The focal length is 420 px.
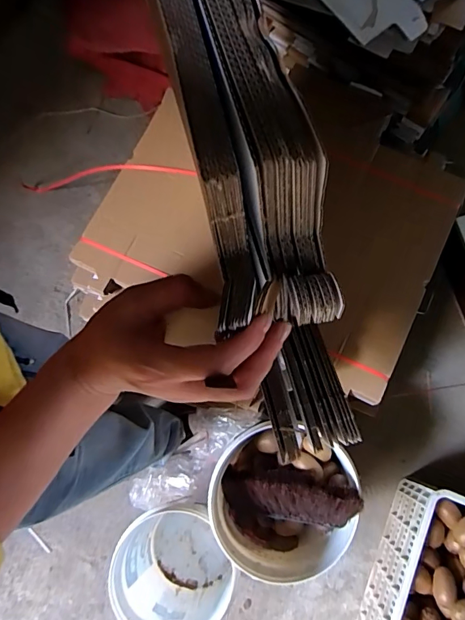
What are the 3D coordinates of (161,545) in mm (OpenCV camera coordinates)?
(-180, 628, 1127)

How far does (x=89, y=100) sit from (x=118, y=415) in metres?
1.115

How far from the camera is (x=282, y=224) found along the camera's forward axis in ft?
0.768

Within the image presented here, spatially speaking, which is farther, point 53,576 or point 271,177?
point 53,576

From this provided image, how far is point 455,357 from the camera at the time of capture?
43.31 inches

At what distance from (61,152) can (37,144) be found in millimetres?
75

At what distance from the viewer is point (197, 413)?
1099 millimetres

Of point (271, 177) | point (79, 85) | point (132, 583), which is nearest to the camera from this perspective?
point (271, 177)

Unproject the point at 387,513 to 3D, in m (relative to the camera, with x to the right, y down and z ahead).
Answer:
(0.409, 0.535, 1.045)

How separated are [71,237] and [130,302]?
46.08 inches

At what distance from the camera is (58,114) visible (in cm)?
144.6

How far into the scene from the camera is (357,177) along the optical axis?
1058 millimetres

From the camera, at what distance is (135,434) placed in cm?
78.5

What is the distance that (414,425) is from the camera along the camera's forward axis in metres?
1.077

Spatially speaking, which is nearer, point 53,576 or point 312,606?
point 312,606

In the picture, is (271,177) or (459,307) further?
(459,307)

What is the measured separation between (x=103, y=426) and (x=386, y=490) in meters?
0.748

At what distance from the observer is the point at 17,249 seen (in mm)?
1361

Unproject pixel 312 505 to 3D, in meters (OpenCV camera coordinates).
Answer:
(0.162, 0.390, 0.812)

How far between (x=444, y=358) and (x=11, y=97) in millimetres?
1528

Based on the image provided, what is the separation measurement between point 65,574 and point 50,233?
94.8cm

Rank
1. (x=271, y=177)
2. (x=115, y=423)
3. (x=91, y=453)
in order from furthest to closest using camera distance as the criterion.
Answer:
(x=115, y=423)
(x=91, y=453)
(x=271, y=177)

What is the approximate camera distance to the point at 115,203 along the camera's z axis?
1.106 m
